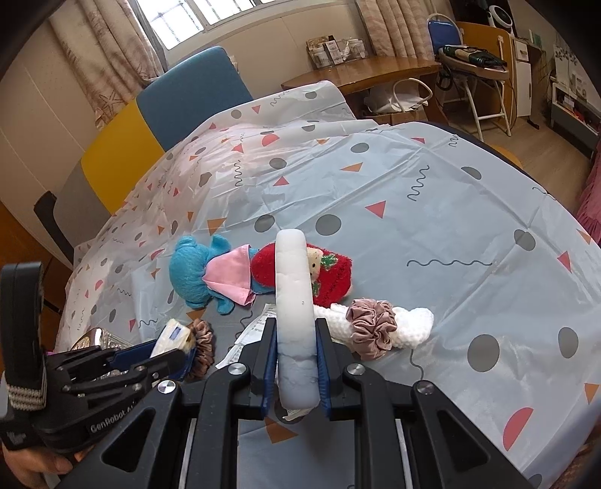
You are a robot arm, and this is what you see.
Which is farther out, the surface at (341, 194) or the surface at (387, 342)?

the surface at (341, 194)

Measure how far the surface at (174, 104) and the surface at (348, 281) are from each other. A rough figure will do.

87 centimeters

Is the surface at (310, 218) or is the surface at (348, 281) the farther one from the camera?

the surface at (310, 218)

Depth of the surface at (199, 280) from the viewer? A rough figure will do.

24 centimeters

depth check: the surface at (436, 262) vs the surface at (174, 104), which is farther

the surface at (174, 104)

